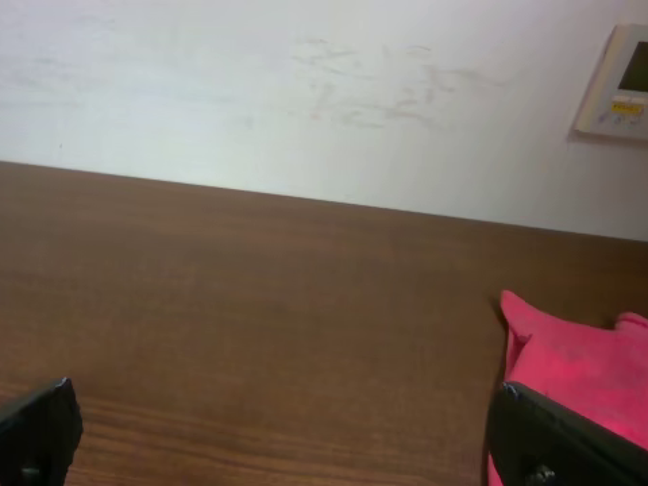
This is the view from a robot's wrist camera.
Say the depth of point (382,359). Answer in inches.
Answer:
about 14.3 in
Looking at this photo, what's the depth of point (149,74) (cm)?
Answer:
about 54.5 cm
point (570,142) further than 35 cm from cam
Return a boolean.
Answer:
true
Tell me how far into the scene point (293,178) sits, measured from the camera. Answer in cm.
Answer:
about 61.5 cm
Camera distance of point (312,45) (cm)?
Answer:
about 53.3 cm
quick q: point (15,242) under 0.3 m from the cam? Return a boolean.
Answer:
false
